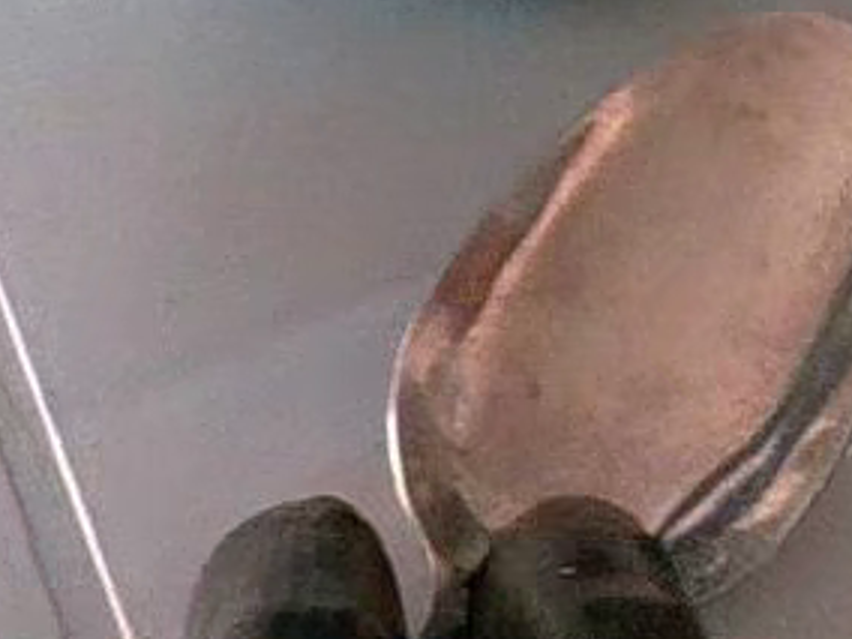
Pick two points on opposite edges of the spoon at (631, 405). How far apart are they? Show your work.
Real span ≈ 4.1 cm
Edges: (465, 244), (775, 544)
Span in pixels = √((775 − 465)² + (544 − 244)²) = 431 px
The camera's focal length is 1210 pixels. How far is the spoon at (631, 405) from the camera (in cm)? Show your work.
Depth = focal length × real span / span in pixels = 1210 × 4.1 / 431 = 11.5 cm
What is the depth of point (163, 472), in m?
0.111
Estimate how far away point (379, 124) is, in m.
0.135
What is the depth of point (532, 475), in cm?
11.1
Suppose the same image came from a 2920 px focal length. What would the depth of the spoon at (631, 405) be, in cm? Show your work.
Depth = focal length × real span / span in pixels = 2920 × 4.1 / 431 = 27.8 cm
